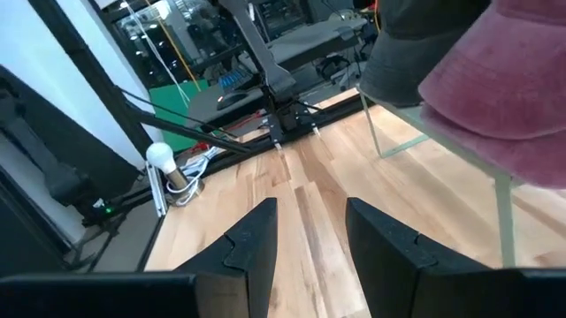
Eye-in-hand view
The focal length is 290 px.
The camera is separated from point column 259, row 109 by 1091 mm.
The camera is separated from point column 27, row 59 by 2824 mm.
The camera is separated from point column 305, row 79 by 3568 mm.
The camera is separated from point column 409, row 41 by 336 mm.
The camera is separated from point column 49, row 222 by 2516 mm.
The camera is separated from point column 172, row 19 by 3574 mm.
